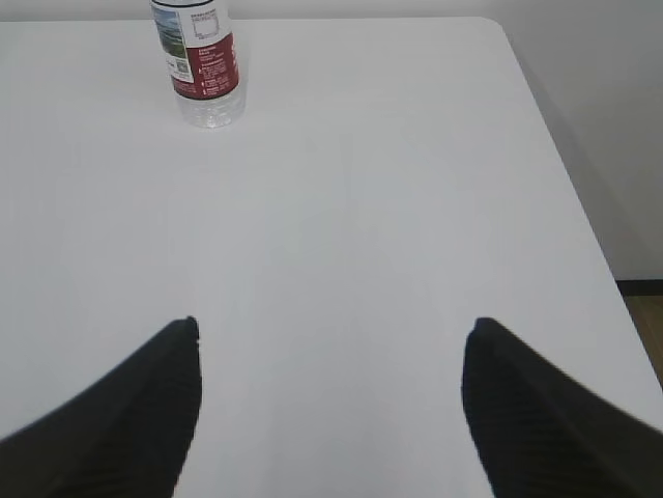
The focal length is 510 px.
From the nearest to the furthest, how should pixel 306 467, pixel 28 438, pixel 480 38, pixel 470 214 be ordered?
pixel 28 438
pixel 306 467
pixel 470 214
pixel 480 38

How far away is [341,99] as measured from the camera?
0.512 m

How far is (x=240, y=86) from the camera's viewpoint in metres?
0.528

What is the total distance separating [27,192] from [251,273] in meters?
0.216

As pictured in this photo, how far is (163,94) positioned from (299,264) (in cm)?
25.9

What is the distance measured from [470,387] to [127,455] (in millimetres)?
69

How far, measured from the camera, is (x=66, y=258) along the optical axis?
0.388 meters

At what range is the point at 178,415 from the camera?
0.327 feet

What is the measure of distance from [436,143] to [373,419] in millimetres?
261

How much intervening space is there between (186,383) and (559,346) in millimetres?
305

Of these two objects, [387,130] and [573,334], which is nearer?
[573,334]

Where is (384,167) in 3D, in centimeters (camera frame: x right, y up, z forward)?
(4.5, 5.6, 45.1)

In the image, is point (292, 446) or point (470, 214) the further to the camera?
point (470, 214)

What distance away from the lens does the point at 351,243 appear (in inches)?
15.69

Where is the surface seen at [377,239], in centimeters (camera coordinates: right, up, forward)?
(3.5, -0.7, 40.2)

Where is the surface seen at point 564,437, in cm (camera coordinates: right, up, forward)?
(3.4, -3.1, 7.6)

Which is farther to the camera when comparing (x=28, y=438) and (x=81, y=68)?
(x=81, y=68)

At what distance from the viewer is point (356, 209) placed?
420 mm

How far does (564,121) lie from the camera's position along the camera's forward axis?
2.456ft

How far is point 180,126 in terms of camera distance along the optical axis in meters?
0.493

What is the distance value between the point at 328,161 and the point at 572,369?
0.252 meters

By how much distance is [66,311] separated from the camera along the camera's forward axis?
360mm

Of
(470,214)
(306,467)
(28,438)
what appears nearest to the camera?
(28,438)
